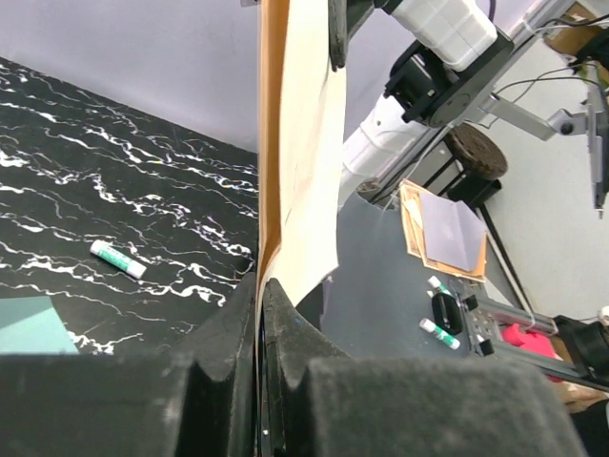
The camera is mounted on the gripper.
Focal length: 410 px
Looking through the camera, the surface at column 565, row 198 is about 2.482 meters away.
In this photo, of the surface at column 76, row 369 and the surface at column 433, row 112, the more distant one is the surface at column 433, row 112.
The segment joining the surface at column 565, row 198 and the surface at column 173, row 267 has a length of 2.523 meters.
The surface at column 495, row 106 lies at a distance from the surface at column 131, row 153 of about 0.713 meters.
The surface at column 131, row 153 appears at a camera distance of 0.723 meters.
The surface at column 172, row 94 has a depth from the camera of 0.816 meters.
